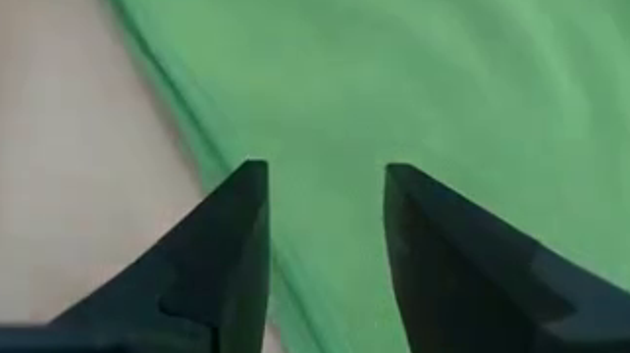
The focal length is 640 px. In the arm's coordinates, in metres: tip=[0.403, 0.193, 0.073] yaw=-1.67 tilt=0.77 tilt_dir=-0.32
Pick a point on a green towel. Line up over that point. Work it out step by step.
Green towel: pixel (391, 4)
Where the gripper would land: (266, 253)
Gap right in the image ≈ 0.042 m
Gap up in the image ≈ 0.085 m
Image right, in the arm's axes = (cos(yaw), sin(yaw)) = (cos(-1.67), sin(-1.67)) = (-0.099, -0.995)
Image up, in the arm's axes = (-sin(yaw), cos(yaw)) = (0.995, -0.099)
Move = gap right × image right + gap up × image up = 0.042 × (-0.099, -0.995) + 0.085 × (0.995, -0.099) = (0.080, -0.050) m
Goal = tip + move = (0.403, 0.193) + (0.080, -0.050) = (0.483, 0.143) m
Length of the move = √(0.080² + (-0.050)²) = 0.094 m
Already lined up (within 0.02 m)? 0.094 ≥ 0.02, so no
